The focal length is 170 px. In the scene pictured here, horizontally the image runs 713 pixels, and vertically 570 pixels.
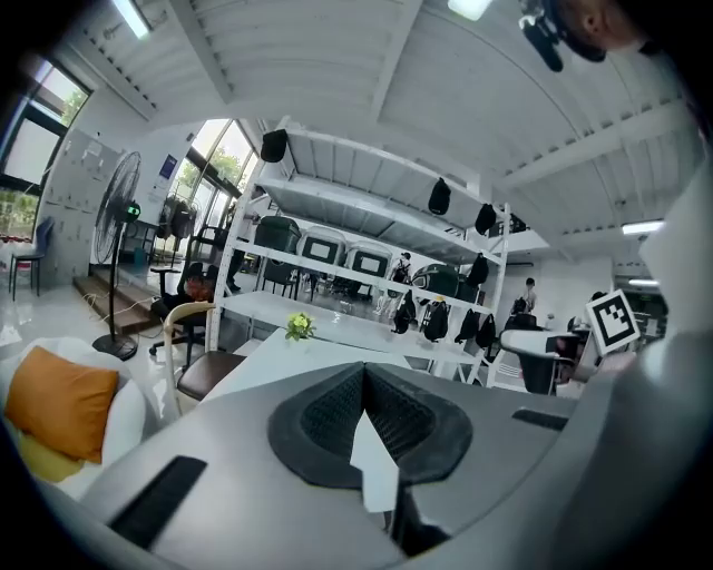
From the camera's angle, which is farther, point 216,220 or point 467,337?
point 216,220

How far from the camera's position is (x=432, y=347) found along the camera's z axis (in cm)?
119.5

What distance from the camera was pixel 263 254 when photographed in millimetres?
874

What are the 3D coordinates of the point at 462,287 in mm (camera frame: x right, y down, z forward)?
(853, 48, 1268)

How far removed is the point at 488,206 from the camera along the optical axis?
1.02 metres

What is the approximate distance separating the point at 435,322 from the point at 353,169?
51.70 inches

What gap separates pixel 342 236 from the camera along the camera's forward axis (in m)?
1.11

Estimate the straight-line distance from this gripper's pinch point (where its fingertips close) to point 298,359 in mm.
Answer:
549

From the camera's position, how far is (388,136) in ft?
4.87

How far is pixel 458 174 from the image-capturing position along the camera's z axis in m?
1.69

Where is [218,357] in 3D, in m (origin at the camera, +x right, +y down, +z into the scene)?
(-0.739, 0.399, 0.682)

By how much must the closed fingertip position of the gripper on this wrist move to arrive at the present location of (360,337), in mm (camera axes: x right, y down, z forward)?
(-6, 299, 913)

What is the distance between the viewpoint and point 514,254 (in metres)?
3.42

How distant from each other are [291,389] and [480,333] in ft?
4.88

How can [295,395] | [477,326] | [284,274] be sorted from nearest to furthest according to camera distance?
[295,395]
[477,326]
[284,274]

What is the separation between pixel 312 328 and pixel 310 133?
1.21m

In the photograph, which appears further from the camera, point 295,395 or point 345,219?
point 345,219

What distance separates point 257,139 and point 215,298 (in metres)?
5.84

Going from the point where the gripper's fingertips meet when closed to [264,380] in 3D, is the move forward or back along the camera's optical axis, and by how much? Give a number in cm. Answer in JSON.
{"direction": "forward", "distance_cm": 27.5}

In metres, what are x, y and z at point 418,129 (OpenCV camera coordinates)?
(0.675, -1.775, 1.490)

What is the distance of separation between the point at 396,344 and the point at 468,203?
124.5 centimetres

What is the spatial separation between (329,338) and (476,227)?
129.8cm

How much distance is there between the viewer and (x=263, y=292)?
139.2 centimetres

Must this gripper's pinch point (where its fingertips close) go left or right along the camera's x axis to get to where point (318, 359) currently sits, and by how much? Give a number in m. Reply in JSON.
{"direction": "left", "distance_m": 0.169}

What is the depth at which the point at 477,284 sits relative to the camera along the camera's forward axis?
1052 mm

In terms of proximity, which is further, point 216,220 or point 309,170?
point 216,220

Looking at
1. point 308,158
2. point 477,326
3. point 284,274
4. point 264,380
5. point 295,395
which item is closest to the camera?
point 295,395
